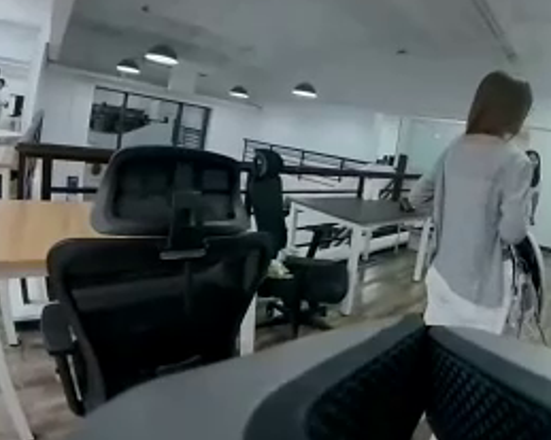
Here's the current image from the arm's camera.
What's nearer the camera in this picture, the black office chair seen at 158,266 or the point at 213,7?

black office chair seen at 158,266

What's nearer the camera in this picture, the point at 456,113 or the point at 192,5?

point at 456,113

What's nearer the camera in this picture, the point at 356,254 or the point at 139,47?

point at 356,254

What's nearer the camera in this picture, the point at 335,9 or the point at 286,271?

point at 286,271

Can you estimate how far the point at 335,9 is from the black office chair seen at 158,266? (Unit: cm)

519

distance the point at 456,113 and the point at 192,5
(Unit: cm)

519

In the actual world, the point at 139,47 is how far from the point at 286,271? (Unit: cm)

728

Please compute the straight-line distance between the point at 213,7 and the point at 356,254. (Unit: cm)

536

